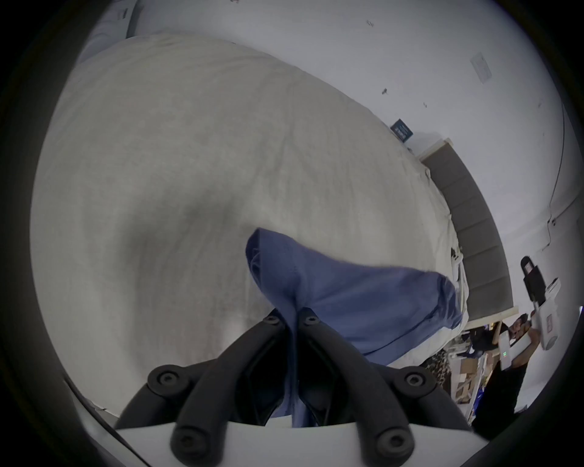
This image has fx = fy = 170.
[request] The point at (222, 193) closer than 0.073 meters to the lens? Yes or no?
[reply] No
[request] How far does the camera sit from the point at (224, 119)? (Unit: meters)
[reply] 0.193 meters
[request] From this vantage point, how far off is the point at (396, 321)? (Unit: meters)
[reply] 0.225 meters
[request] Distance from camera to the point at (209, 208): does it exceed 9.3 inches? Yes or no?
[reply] No
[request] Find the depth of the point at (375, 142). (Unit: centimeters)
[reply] 49.3 centimeters
